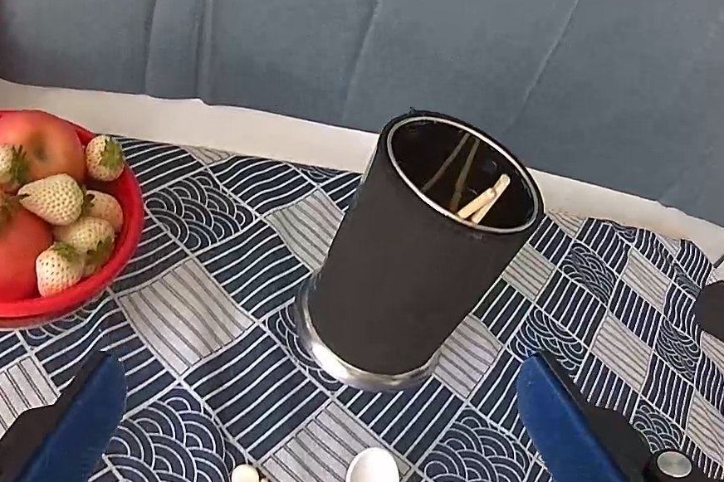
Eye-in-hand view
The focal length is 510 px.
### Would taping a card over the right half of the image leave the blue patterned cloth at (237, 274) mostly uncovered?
Yes.

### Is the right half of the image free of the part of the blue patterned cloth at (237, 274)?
Yes.

